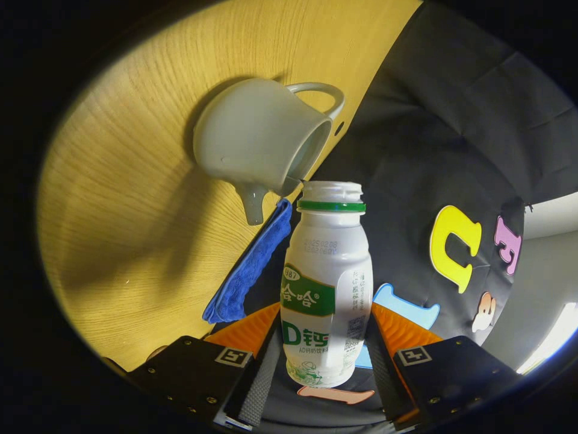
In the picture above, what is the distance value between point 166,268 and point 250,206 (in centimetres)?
11.1

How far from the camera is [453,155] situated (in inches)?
19.32

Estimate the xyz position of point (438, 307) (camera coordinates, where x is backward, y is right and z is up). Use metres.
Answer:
(-0.415, 0.467, -0.336)

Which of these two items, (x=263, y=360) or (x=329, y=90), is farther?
(x=329, y=90)

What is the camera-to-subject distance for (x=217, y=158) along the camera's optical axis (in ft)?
0.25

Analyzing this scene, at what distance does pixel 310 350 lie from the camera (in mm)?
92

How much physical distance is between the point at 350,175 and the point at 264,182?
21.68 inches

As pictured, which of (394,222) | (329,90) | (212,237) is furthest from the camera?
(394,222)

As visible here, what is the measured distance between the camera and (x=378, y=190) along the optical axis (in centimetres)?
54.0

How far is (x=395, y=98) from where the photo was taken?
0.50 meters

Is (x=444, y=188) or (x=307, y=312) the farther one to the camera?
(x=444, y=188)

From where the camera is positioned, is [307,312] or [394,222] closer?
[307,312]

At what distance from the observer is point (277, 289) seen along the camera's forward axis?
47.4 cm

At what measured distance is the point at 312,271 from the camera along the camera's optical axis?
90mm

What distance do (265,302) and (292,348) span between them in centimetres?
40.2

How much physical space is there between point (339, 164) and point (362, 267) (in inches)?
22.18

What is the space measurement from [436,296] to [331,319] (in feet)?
1.94

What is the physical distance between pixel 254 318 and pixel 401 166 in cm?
66.0

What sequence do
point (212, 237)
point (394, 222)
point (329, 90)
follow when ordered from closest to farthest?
point (329, 90), point (212, 237), point (394, 222)

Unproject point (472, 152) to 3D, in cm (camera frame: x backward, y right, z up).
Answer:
(-45.8, 71.0, 30.9)

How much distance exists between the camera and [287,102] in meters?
0.07

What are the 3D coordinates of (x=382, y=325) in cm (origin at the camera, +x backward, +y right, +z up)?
(-8.7, 5.2, -7.4)

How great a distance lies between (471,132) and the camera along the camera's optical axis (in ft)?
1.41
